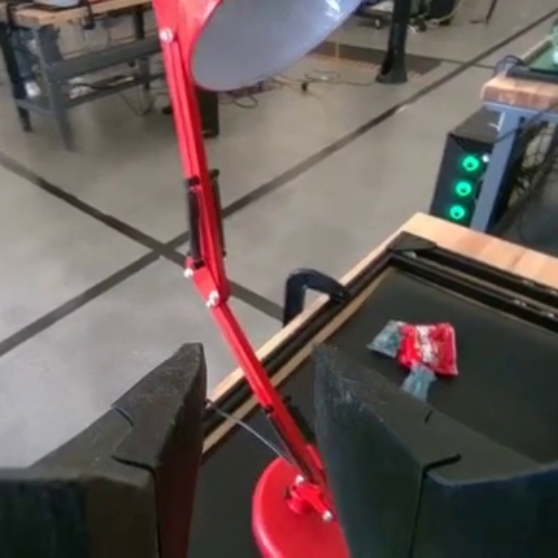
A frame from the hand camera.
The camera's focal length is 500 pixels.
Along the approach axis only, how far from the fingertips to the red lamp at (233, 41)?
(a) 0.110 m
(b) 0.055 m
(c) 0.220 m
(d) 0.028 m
(c)
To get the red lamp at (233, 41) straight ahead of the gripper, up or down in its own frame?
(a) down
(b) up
(b)
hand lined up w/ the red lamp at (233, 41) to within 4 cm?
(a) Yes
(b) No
(b)
